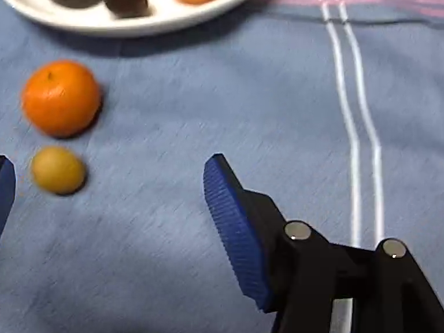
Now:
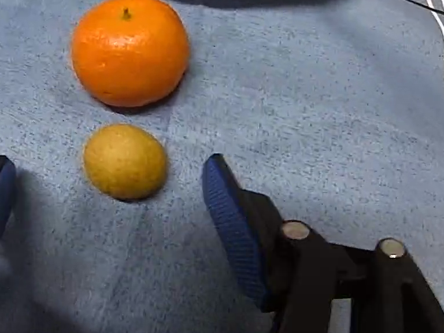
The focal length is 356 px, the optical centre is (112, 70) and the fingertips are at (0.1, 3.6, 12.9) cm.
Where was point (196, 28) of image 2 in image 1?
[113, 75]
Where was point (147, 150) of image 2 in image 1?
[64, 160]
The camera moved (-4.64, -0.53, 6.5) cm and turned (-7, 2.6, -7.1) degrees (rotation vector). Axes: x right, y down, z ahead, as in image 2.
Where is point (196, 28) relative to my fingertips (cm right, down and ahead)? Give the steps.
In image 1: (113, 75)
Lens distortion: small
With the camera's turn undone = (113, 75) rotated by (7, -2.6, 7.1) degrees = (99, 31)
Parallax in x = 99 - 196 = -97 px
Pixels from centre = 99 - 112 = -13 px
Depth = (focal length * move right - pixels from centre * move ahead) / parallax = (356 * (-4.64) - (-13) * 6.5) / (-97) = (-1651.84 - (-84.5)) / (-97) = -1567.34 / (-97) = 16.2 cm
Right of the camera = (x - centre x) * depth / focal length = (196 - 112) * 16.2 / 356 = 3.8 cm
Down from the camera = (y - centre y) * depth / focal length = (28 - 70) * 16.2 / 356 = -1.9 cm
Offset = (right, down, depth) - fingertips = (3.8, -1.9, 16.2) - (0.1, 3.6, 12.9) = (3.7, -5.5, 3.3) cm
Between the fingers? no
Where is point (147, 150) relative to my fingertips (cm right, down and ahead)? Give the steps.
In image 1: (64, 160)
Lens distortion: small
With the camera's turn undone = (64, 160) rotated by (7, -2.6, 7.1) degrees = (41, 108)
Parallax in x = 41 - 147 = -106 px
Pixels from centre = 41 - 112 = -71 px
Depth = (focal length * move right - pixels from centre * move ahead) / parallax = (356 * (-4.64) - (-71) * 6.5) / (-106) = (-1651.84 - (-461.5)) / (-106) = -1190.34 / (-106) = 11.2 cm
Right of the camera = (x - centre x) * depth / focal length = (147 - 112) * 11.2 / 356 = 1.1 cm
Down from the camera = (y - centre y) * depth / focal length = (150 - 70) * 11.2 / 356 = 2.5 cm
Offset = (right, down, depth) - fingertips = (1.1, 2.5, 11.2) - (0.1, 3.6, 12.9) = (1.0, -1.1, -1.7) cm
Between the fingers? maybe
